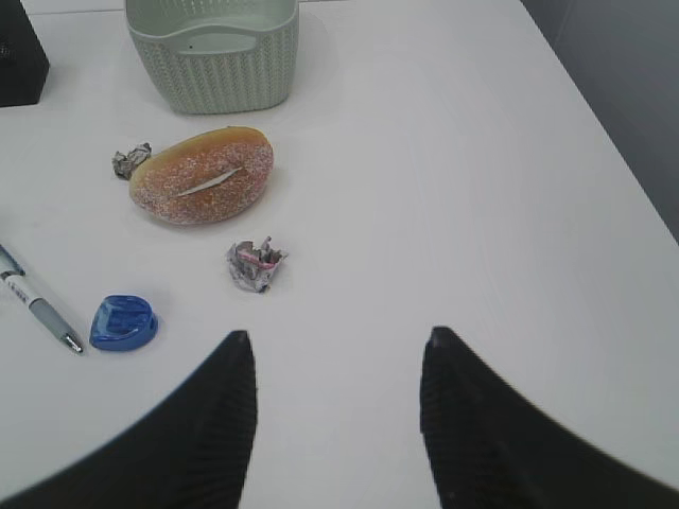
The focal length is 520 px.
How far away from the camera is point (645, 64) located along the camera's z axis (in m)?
0.544

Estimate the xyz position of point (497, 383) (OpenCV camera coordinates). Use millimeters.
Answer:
(27, 26, 91)

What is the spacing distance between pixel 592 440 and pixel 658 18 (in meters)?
0.427

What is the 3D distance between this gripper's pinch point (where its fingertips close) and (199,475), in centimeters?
5.0

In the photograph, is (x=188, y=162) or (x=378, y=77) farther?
(x=378, y=77)

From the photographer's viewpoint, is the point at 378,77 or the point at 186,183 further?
the point at 378,77

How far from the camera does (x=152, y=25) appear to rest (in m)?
0.543

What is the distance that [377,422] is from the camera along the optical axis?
13.03 inches

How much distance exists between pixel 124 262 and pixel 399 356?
0.221 m

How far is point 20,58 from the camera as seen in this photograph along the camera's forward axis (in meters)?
0.493

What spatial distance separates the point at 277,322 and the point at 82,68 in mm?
381

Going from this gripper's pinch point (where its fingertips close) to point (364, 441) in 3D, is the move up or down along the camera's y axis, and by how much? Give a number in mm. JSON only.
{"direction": "down", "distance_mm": 103}

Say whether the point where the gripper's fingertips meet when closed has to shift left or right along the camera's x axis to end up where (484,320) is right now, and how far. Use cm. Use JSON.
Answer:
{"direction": "right", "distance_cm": 10.4}

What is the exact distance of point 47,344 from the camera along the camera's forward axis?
0.360 metres

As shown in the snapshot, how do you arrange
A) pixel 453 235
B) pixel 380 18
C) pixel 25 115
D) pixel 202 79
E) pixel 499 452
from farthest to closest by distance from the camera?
pixel 380 18, pixel 25 115, pixel 202 79, pixel 453 235, pixel 499 452

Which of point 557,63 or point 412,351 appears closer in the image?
point 412,351

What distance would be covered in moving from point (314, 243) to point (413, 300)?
9.1 centimetres

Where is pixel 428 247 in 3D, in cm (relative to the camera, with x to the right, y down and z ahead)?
(6.9, 1.0, 41.6)

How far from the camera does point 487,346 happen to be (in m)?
0.365

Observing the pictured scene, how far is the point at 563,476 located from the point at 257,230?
37.4 centimetres

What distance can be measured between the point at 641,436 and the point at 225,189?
32.8cm

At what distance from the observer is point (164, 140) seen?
49.0cm

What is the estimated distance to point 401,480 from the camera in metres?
0.310

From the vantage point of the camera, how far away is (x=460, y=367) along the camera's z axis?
0.315ft

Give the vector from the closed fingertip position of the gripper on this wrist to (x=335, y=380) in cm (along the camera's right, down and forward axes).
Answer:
(-0.3, 7.1, 22.6)

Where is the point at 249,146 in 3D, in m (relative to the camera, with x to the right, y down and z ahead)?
(-0.073, -0.069, 0.409)

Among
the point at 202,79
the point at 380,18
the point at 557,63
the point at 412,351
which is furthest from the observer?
the point at 380,18
